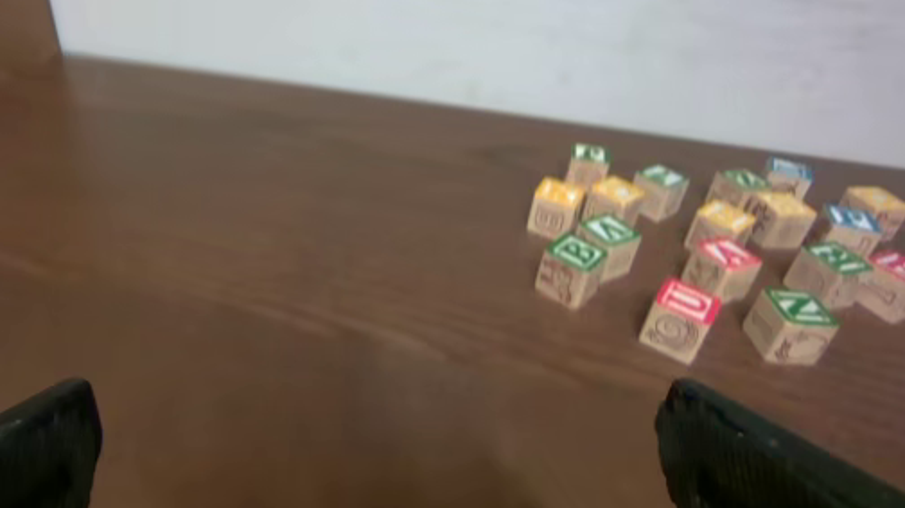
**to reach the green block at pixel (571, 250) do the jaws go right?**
Yep

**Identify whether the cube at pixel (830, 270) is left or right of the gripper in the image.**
right

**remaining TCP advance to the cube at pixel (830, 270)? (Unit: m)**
0.234

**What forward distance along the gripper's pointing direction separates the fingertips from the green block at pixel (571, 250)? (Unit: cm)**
24.0

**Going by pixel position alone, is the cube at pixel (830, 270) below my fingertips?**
Nope

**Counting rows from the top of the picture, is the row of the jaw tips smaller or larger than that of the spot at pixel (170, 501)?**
Smaller

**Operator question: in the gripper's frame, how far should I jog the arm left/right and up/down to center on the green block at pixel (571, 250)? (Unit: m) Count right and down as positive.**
(0.122, 0.109)

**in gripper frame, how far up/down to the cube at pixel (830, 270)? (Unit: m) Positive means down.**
0.120

